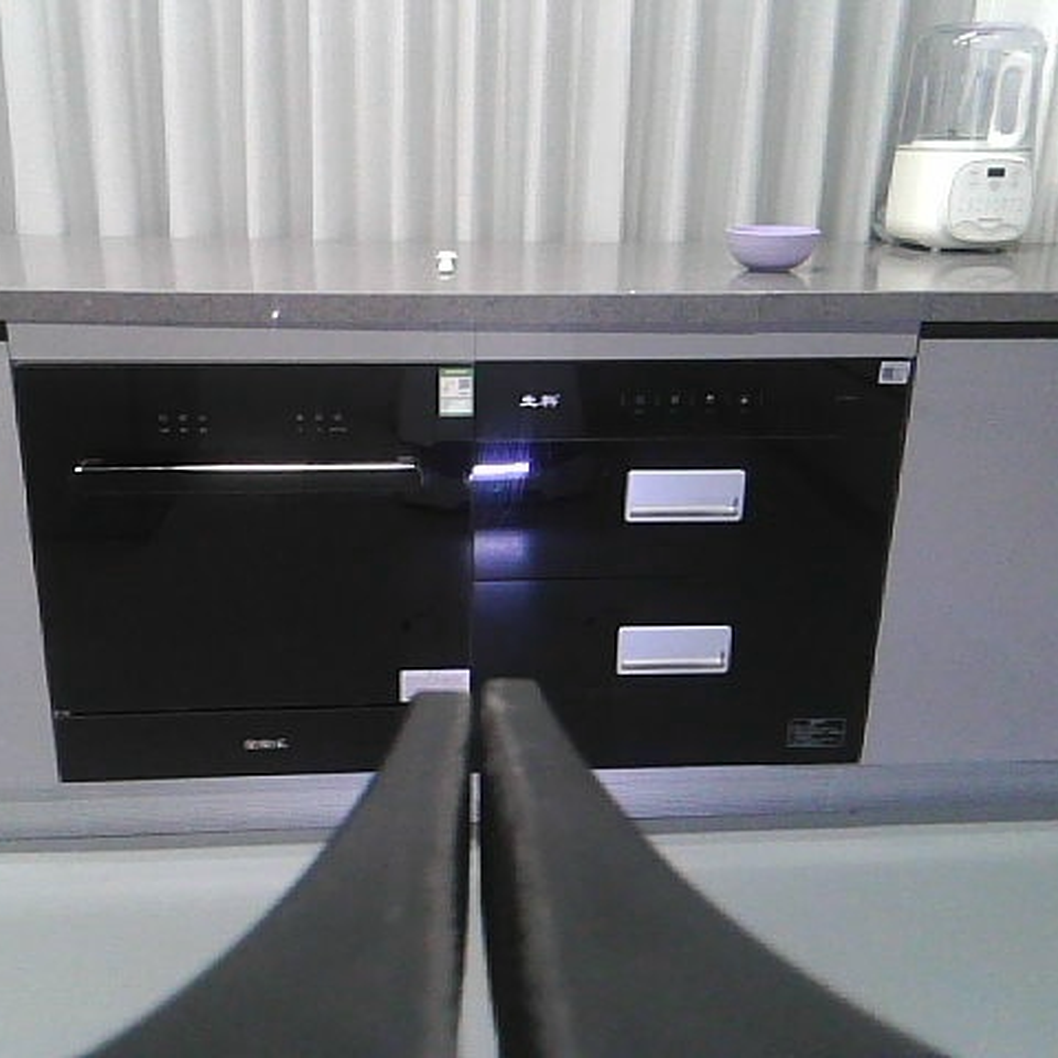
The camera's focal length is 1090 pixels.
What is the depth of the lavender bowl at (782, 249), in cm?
147.9
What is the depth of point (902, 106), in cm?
193.2
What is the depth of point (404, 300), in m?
1.38
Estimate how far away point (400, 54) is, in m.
1.88
